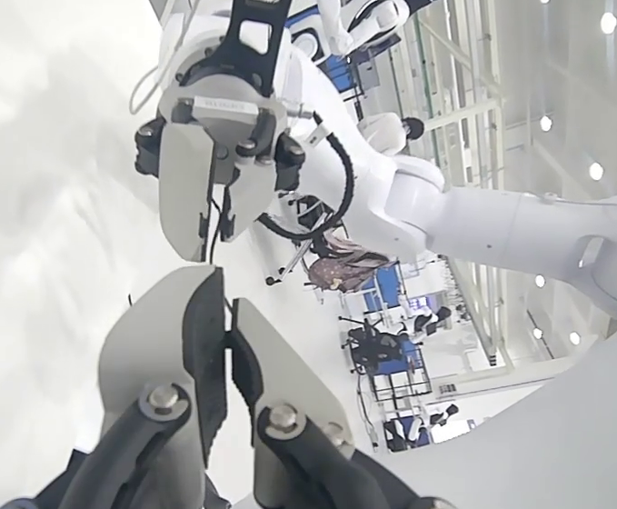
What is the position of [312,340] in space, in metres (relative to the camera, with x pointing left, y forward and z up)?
(-0.038, 3.973, -0.781)

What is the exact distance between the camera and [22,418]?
0.702ft

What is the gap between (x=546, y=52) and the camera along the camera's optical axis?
5503mm

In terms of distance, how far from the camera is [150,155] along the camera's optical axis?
212mm

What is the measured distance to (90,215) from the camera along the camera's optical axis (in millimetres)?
338

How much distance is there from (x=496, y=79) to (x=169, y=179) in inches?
250.48

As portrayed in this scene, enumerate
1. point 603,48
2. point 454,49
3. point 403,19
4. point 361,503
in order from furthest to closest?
point 454,49 > point 603,48 > point 403,19 > point 361,503

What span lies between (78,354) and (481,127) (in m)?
6.56

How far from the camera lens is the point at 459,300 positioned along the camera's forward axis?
623.5 cm

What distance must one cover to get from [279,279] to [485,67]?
164.12 inches

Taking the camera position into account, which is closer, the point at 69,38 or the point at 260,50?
the point at 260,50

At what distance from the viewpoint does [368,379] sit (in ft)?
18.23

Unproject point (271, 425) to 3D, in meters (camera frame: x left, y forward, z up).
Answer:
(0.007, 0.084, -0.034)

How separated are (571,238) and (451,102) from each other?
20.075ft

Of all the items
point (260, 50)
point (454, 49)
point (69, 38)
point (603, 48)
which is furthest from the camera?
point (454, 49)

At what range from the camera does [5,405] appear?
20.6 centimetres

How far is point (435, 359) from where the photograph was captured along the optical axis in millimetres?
6003

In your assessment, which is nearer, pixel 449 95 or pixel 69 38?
pixel 69 38

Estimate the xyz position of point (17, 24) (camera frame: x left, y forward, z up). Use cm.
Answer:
(22.2, 31.3, 18.1)

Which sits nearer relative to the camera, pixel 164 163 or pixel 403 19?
pixel 164 163

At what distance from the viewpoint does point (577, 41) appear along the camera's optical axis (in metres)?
5.06

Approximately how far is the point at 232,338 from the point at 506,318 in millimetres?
6721

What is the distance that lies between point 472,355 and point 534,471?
19.743 feet
